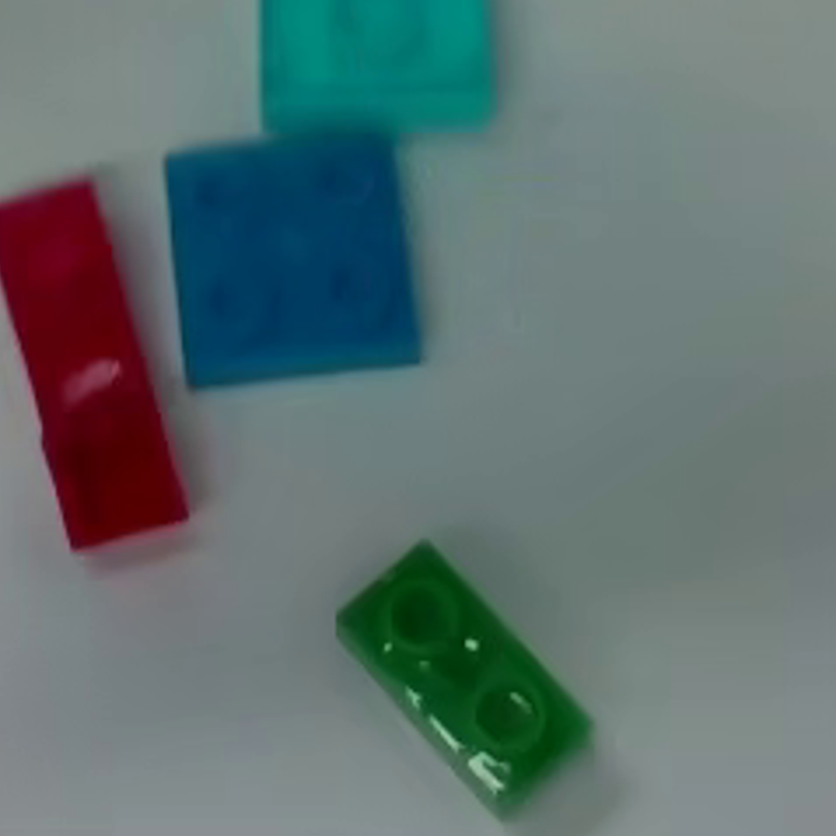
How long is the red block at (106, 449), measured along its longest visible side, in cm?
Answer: About 4.8 centimeters.
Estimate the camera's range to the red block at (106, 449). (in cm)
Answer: About 27.5 centimeters.
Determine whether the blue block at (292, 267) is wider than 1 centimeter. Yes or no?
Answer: Yes.
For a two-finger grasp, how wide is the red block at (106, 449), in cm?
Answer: About 1.5 centimeters.
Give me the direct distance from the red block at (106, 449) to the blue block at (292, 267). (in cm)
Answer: About 3.5 centimeters.
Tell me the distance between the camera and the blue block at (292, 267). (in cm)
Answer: About 28.4 centimeters.
